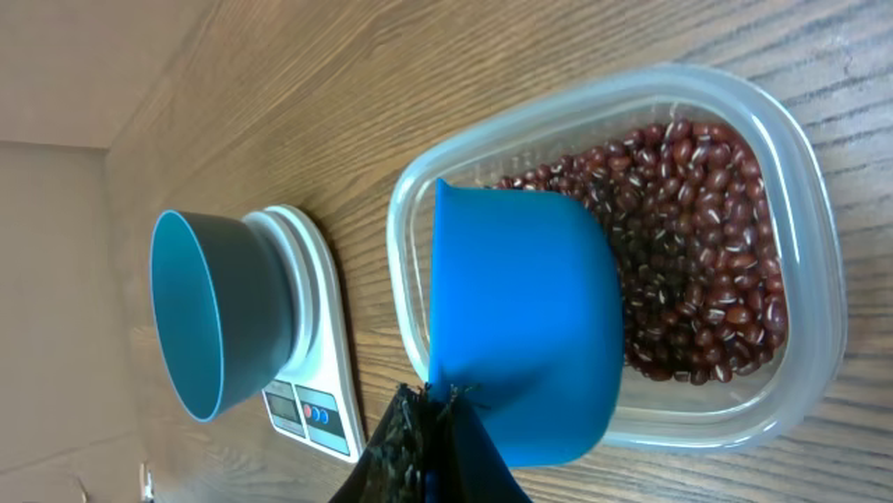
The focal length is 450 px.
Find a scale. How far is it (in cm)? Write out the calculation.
Position in the image: (309, 397)
Opposite edges: (278, 206), (319, 450)
Apparent size = sqrt((319 - 278)^2 + (450 - 206)^2) = 247 px
True size: about 22.0 cm
Distance from the camera = focal length * true size / apparent size = 450 * 22.0 / 247 = 40.1 cm
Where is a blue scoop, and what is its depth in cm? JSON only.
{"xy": [525, 285], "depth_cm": 11.1}
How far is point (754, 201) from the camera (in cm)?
13.8
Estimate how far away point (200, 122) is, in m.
0.565
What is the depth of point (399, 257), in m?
0.214
